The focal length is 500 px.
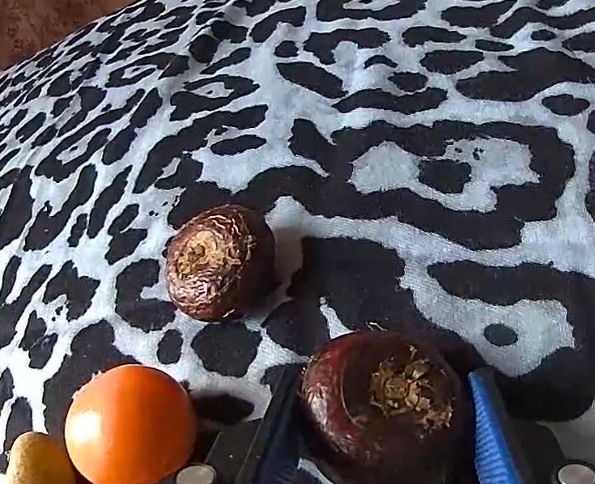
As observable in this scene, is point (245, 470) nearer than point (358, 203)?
Yes

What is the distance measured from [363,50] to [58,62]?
1.115 feet

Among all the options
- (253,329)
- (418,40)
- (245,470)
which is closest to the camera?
(245,470)

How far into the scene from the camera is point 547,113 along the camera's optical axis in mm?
170

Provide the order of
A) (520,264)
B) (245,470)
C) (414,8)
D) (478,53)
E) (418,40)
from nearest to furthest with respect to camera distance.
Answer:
(245,470) → (520,264) → (478,53) → (418,40) → (414,8)

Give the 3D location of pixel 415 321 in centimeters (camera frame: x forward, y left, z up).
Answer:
(14.0, -3.4, -2.3)

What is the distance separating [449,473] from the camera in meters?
0.10

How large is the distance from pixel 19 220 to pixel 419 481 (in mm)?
265

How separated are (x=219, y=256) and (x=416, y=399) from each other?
78 mm

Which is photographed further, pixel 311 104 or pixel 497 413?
pixel 311 104

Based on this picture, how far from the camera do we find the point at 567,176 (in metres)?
0.15

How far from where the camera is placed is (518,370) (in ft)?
0.39

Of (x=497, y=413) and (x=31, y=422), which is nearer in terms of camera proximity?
(x=497, y=413)

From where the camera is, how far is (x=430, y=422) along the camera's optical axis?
0.10 meters

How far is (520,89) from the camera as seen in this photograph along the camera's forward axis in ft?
0.60

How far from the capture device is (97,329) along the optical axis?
0.618ft

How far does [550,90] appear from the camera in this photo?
176 mm

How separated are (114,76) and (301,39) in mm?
161

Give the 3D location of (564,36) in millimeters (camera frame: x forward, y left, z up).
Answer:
(194, -120, 99)

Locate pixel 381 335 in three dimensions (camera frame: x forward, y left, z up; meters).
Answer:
(0.118, -0.020, -0.023)

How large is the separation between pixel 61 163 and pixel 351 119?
7.20 inches

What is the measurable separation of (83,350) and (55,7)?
1591 millimetres

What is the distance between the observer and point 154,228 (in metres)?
0.21
